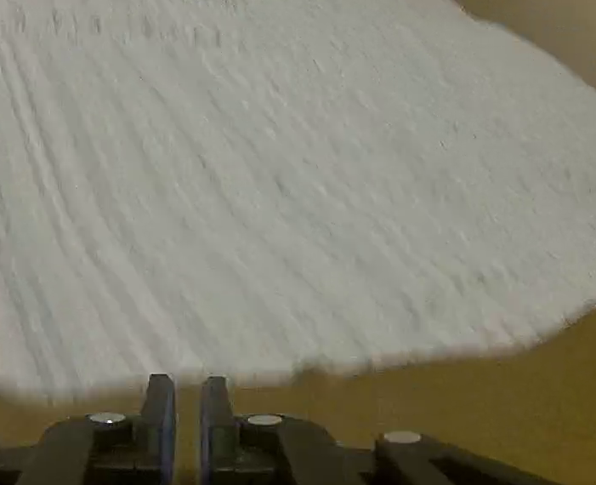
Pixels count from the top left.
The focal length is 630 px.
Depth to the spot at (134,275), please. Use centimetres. Approximately 27.3 cm
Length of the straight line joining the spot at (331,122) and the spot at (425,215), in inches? Approximately 4.6 in
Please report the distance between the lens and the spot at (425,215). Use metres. Approximately 0.405 m
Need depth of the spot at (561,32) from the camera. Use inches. Approximately 75.6 in
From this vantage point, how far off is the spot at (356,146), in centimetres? Approximately 45.8 cm
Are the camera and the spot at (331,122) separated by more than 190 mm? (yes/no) Yes
